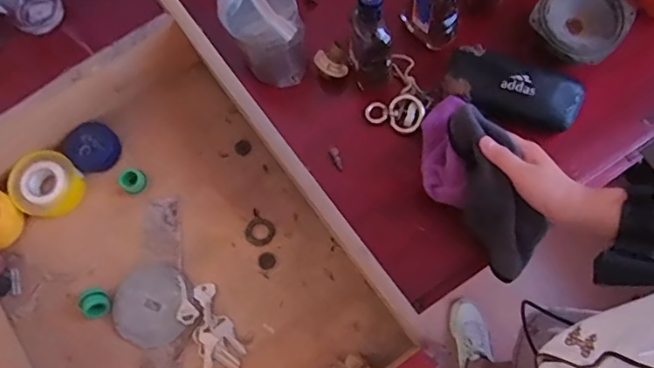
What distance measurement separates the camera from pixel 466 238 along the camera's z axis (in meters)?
0.586

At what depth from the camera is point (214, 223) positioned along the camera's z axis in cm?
59.5

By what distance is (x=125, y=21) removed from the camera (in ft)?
2.697

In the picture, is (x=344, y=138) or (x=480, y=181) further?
(x=344, y=138)

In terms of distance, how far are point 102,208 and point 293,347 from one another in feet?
0.891

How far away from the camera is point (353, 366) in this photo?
0.511 m

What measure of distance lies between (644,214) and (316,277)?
13.17 inches

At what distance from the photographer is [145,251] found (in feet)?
1.918

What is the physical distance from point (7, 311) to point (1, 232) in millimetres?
88

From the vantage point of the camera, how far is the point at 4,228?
0.575 metres

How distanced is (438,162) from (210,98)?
28.2 cm

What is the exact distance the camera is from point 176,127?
2.059 ft

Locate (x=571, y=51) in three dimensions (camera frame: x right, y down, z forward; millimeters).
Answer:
(297, -160, 614)

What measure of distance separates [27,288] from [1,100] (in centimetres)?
33.0

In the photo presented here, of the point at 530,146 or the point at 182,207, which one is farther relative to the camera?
the point at 182,207

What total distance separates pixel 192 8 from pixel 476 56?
0.413 metres

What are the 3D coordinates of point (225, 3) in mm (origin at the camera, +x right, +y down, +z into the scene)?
(-113, -203, 604)

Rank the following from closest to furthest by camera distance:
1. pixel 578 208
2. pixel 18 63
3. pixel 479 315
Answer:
pixel 578 208
pixel 18 63
pixel 479 315

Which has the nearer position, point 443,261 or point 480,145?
point 480,145

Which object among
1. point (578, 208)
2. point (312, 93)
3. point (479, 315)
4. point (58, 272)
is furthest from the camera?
point (479, 315)

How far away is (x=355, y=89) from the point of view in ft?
2.212

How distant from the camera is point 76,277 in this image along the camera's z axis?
587 mm

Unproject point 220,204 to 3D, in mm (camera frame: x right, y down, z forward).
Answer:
(-121, 25, 602)
